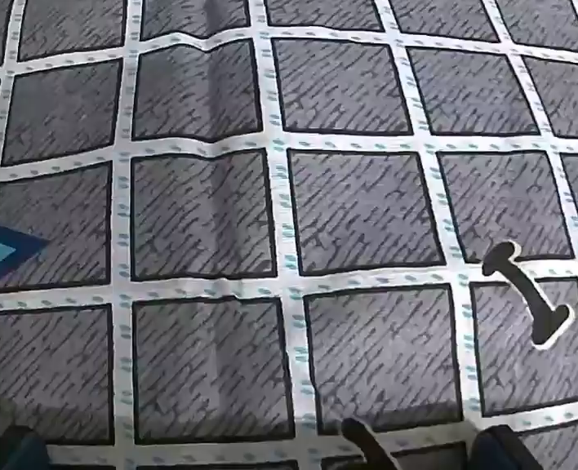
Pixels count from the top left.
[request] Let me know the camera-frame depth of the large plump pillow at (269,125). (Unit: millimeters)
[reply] 133 mm
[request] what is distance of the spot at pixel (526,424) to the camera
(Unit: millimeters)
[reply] 108 mm
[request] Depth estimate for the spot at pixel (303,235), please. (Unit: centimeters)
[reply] 12.3 cm
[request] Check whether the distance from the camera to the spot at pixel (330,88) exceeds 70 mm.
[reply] yes
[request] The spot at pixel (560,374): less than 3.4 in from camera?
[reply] no
